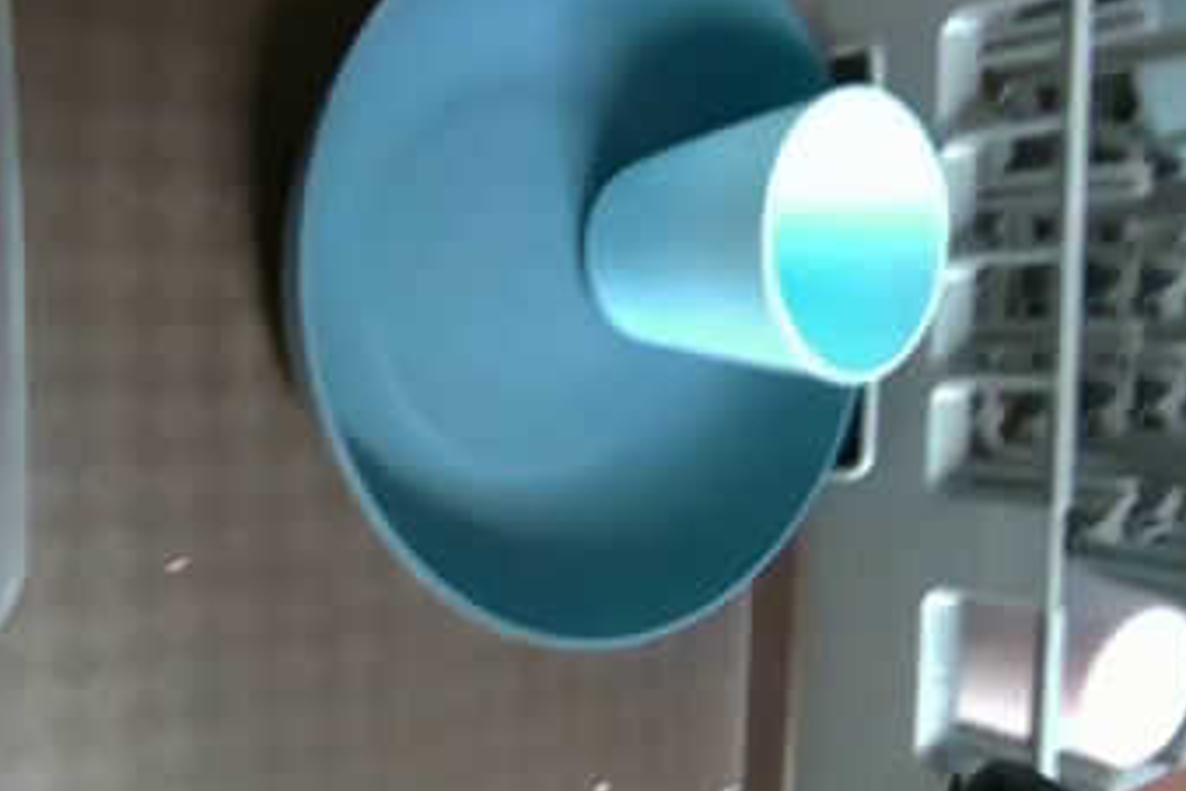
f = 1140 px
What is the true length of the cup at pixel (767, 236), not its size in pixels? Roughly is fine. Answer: About 99 millimetres.
